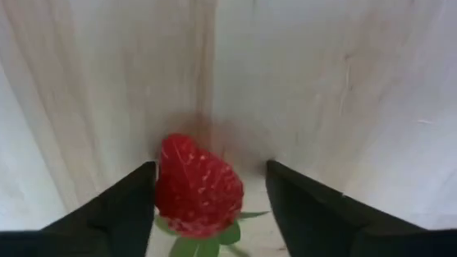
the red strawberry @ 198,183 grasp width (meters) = 0.031
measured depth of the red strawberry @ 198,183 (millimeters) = 89
